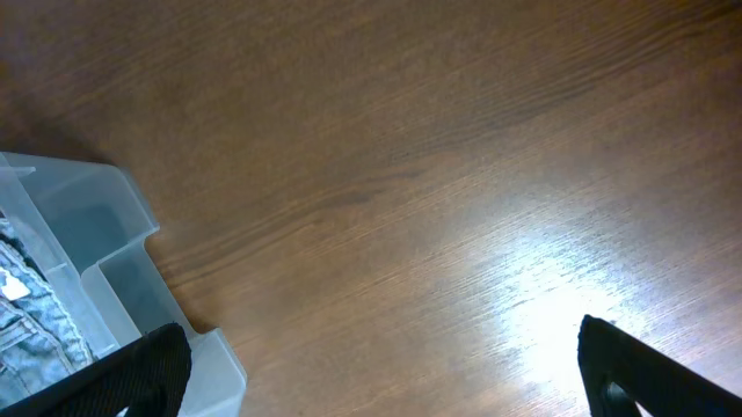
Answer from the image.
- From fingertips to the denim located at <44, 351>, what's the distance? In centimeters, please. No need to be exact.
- I estimate 26cm.
